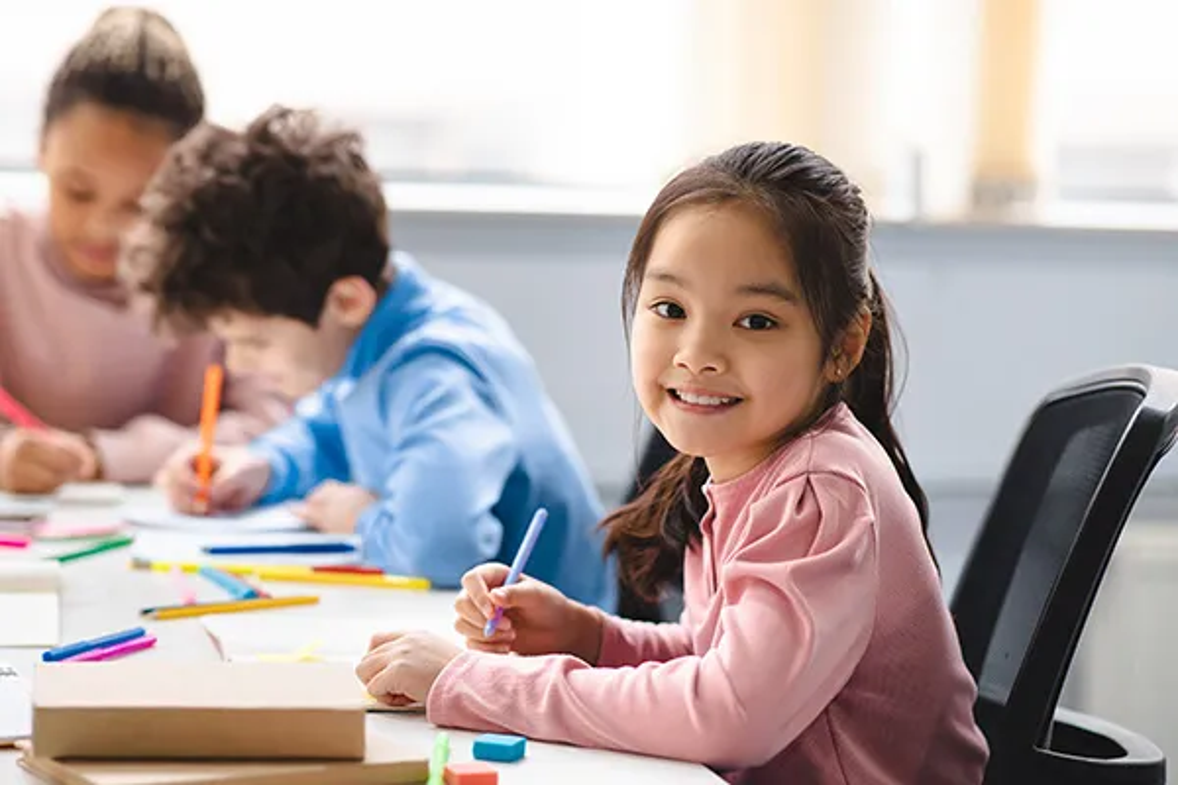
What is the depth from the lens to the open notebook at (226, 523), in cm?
306.4
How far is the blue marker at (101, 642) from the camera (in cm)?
236.5
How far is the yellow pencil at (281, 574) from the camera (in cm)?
273.7
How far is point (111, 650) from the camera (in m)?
2.387
